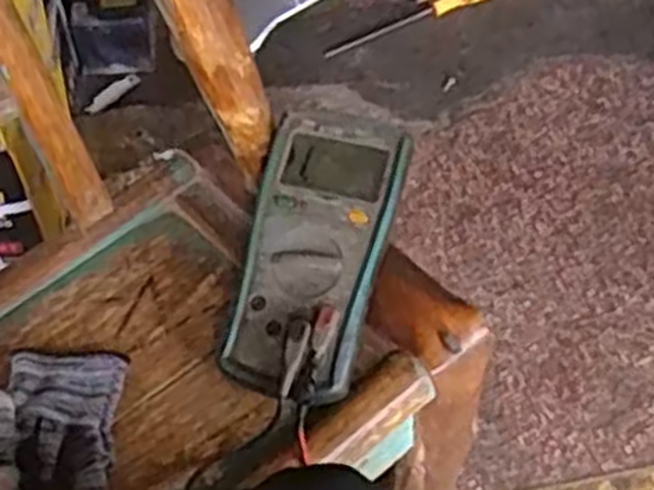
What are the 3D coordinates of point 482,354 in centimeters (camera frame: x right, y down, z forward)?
(10.2, 7.2, 64.6)

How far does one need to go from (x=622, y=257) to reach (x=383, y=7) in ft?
1.48

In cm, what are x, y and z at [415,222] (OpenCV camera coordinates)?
(9.7, -2.4, 107.7)

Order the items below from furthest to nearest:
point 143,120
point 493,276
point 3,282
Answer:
point 143,120 → point 493,276 → point 3,282

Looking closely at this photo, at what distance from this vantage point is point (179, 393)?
0.61 meters

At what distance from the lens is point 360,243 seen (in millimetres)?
604

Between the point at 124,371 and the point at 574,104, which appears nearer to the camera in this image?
the point at 124,371

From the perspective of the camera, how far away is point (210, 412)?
607 millimetres

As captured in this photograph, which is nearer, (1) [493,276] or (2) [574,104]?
(1) [493,276]

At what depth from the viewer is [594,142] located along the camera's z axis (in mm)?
1159

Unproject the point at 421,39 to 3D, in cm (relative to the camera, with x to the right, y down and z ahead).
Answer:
(11.7, -25.6, 123.6)

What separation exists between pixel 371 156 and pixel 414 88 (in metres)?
0.58

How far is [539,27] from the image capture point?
4.166 ft

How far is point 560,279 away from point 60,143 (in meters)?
0.59

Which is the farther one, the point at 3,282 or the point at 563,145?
the point at 563,145

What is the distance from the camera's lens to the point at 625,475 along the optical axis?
3.000 ft

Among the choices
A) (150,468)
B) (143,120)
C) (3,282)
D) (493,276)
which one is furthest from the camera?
(143,120)

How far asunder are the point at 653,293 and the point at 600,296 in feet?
0.18

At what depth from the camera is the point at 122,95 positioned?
119.2cm

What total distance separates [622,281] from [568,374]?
131mm

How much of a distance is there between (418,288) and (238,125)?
0.16 m

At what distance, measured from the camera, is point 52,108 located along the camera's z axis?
61.1cm

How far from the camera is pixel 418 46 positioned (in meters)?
1.23
